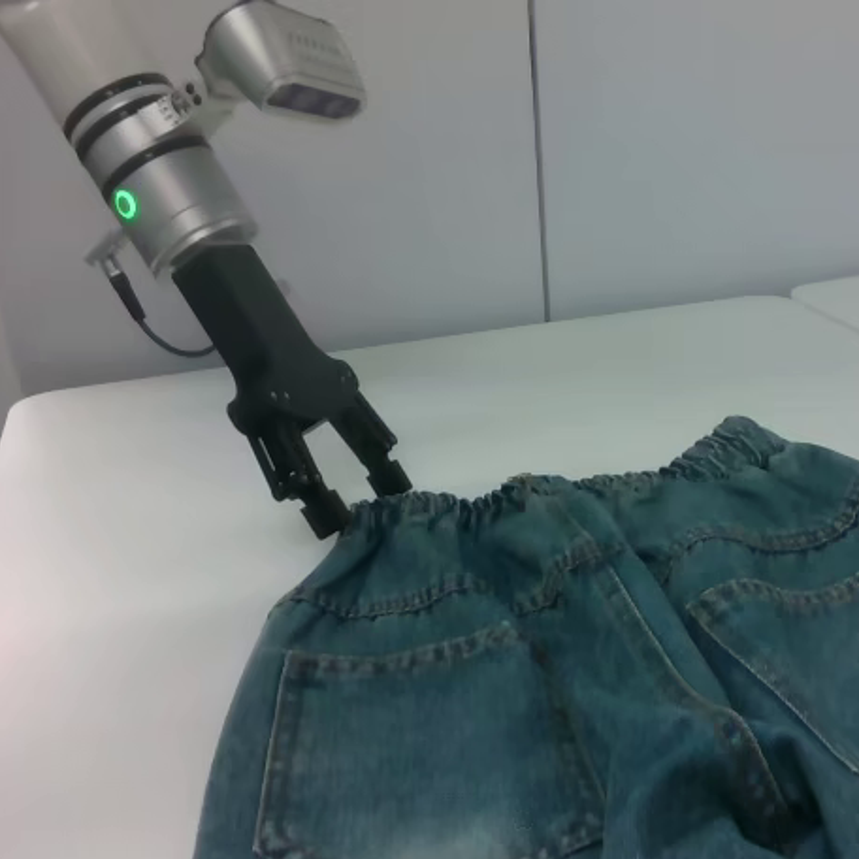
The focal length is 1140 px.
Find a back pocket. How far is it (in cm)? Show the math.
Location: (430, 780)
Edge pixels: (263, 793), (580, 750)
Apparent size = √((580 - 263)² + (793 - 750)²) = 320 px
True size ≈ 10.7 cm
Depth = focal length × true size / apparent size = 1140 × 10.7 / 320 = 38.1 cm
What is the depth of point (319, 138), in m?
0.787
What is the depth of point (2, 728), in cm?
44.0
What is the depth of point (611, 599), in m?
0.461
